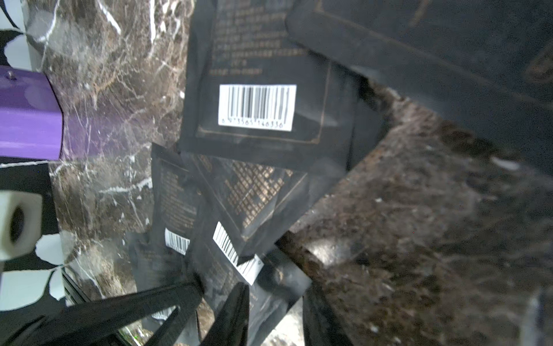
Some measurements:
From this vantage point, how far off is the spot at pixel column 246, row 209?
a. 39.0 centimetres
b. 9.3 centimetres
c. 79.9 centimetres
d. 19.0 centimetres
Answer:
b.
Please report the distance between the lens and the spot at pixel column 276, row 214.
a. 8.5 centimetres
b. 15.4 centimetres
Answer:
a.
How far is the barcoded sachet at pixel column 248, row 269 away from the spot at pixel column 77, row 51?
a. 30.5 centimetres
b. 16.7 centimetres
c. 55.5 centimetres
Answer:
a.
